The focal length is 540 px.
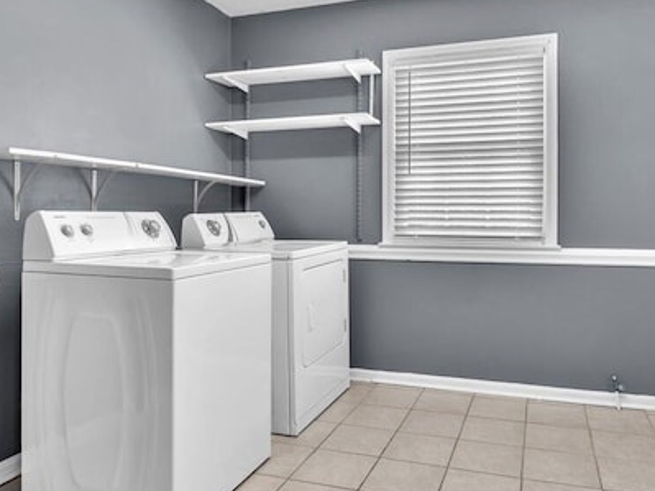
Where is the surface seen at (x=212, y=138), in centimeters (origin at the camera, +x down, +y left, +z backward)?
(-66, 71, -336)

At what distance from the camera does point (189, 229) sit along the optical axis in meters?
2.74

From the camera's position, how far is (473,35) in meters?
2.97

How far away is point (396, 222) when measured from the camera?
10.4 ft

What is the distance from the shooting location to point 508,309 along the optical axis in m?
2.94

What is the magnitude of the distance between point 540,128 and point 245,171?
6.02 ft

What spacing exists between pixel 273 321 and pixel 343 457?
0.67 meters

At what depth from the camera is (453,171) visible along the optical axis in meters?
3.03

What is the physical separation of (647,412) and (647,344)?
346mm

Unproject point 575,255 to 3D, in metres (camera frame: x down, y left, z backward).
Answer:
(0.05, -1.32, -2.78)

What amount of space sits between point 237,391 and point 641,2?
2.71 meters

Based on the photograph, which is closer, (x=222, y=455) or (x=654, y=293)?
(x=222, y=455)

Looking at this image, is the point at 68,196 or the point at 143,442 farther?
the point at 68,196

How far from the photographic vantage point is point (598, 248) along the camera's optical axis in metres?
2.75

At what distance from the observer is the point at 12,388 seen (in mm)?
2191

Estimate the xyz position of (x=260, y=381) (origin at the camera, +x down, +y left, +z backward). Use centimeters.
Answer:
(54, 26, -218)

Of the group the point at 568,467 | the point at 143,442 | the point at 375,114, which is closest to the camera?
the point at 143,442

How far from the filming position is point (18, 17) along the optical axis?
214cm

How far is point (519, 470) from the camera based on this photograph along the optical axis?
83.9 inches

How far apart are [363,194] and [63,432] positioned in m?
1.99

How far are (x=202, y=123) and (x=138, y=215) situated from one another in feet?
3.29

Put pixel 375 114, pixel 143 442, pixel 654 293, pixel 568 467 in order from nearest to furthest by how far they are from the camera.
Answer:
pixel 143 442 → pixel 568 467 → pixel 654 293 → pixel 375 114

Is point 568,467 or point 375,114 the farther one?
point 375,114
